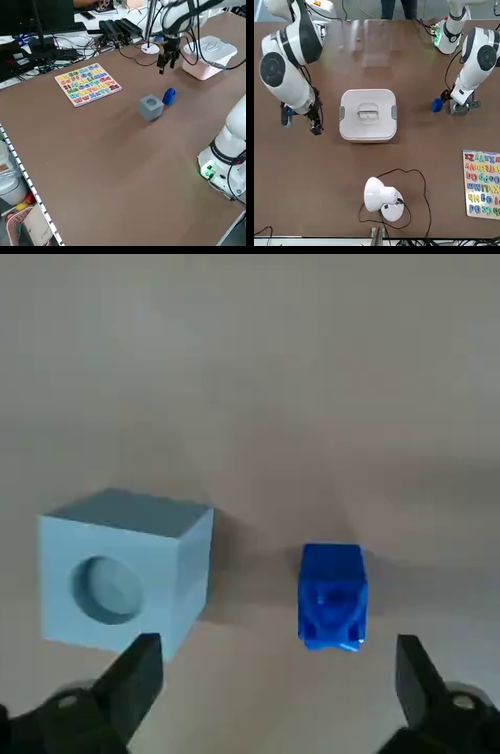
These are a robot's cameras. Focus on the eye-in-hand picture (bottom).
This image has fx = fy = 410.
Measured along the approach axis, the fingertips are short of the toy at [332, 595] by 100 mm.
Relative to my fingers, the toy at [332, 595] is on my right.
